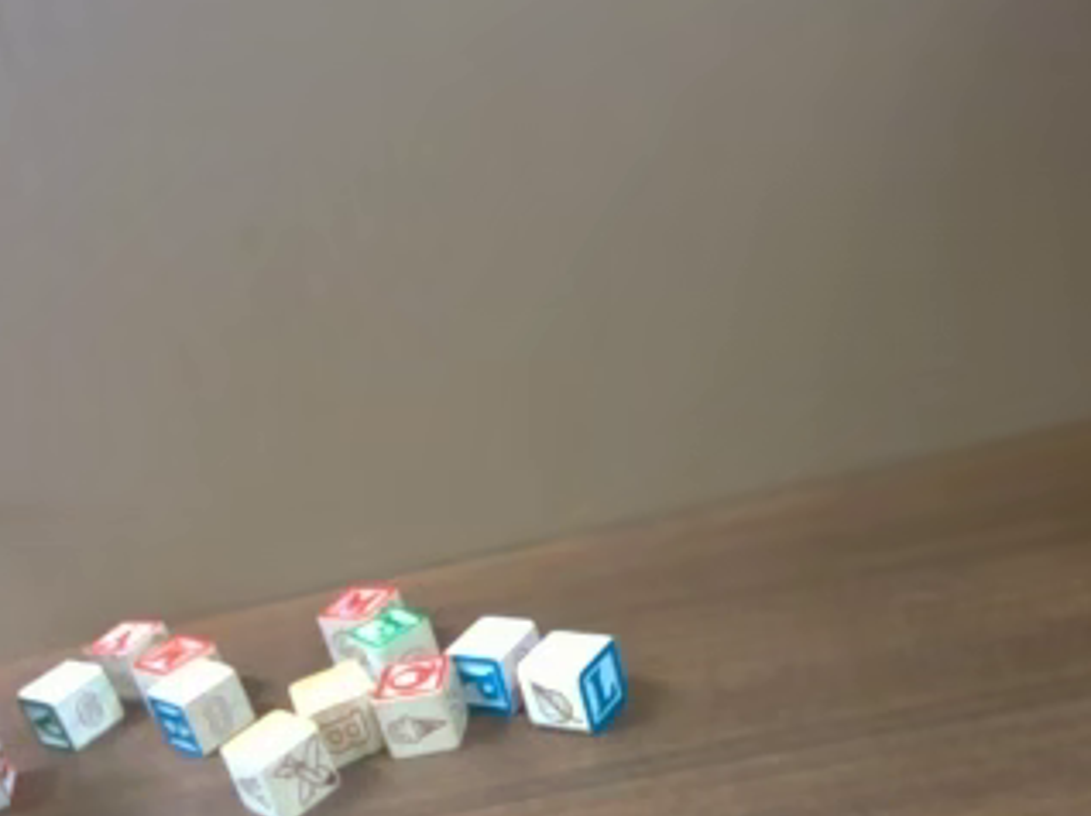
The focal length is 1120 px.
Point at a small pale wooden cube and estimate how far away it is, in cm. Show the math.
Location: (283, 773)
Opposite edges: (240, 797), (320, 738)
Apparent span = sqrt((320 - 240)^2 + (797 - 738)^2) = 99 px
True span: about 3.8 cm
Distance = focal length * true span / apparent span = 1120 * 3.8 / 99 = 43.0 cm
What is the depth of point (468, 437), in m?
0.61
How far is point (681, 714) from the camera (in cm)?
45.3
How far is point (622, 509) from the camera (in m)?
0.64
